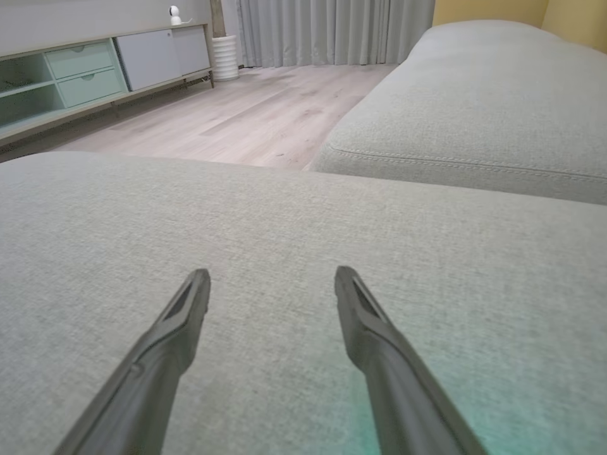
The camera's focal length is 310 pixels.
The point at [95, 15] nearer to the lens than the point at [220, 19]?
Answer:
Yes.
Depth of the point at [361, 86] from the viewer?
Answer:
7.7 feet.
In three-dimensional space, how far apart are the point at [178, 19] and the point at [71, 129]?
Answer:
3.9 feet.
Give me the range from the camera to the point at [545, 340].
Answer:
0.4 feet.
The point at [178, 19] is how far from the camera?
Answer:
7.9 feet.
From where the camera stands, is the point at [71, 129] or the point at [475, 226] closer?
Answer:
The point at [475, 226].
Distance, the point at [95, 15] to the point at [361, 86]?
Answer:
6.0 feet.
